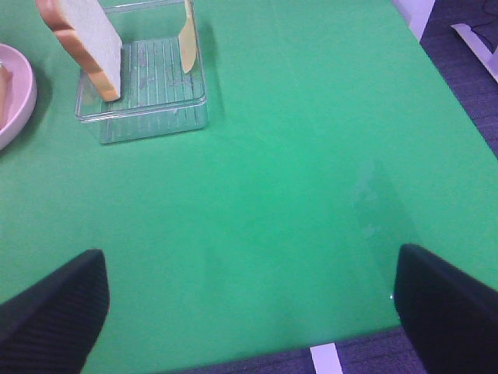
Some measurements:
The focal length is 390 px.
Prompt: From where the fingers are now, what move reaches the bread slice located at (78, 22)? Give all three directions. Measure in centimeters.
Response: left: 16.3, up: 7.3 and forward: 32.1

